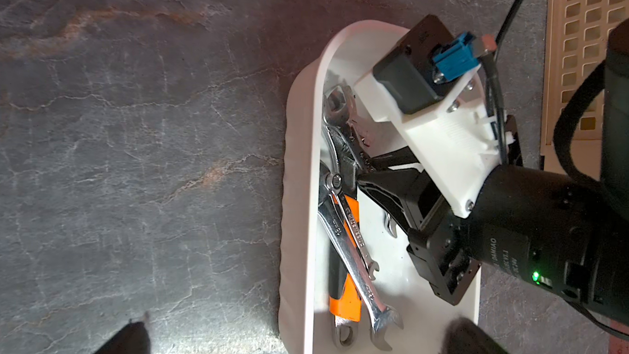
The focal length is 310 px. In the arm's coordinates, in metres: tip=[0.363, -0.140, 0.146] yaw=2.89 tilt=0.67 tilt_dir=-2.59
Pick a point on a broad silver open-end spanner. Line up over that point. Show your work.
Broad silver open-end spanner: pixel (382, 314)
Where the gripper would land: (203, 237)
Gap right in the image: about 0.142 m
Gap up in the image: about -0.073 m
Image right, in the arm's axes = (cos(yaw), sin(yaw)) = (cos(2.89), sin(2.89)) = (-0.969, 0.249)
Image up, in the arm's axes = (-sin(yaw), cos(yaw)) = (-0.249, -0.969)
Move = gap right * image right + gap up * image up = 0.142 * (-0.969, 0.249) + (-0.073) * (-0.249, -0.969) = (-0.119, 0.106) m
New position = tip + move = (0.363, -0.140) + (-0.119, 0.106) = (0.244, -0.034) m
Length of the move = sqrt((-0.119)^2 + 0.106^2) = 0.159 m
Already lined up (within 0.02 m)? 0.159 >= 0.02, so no
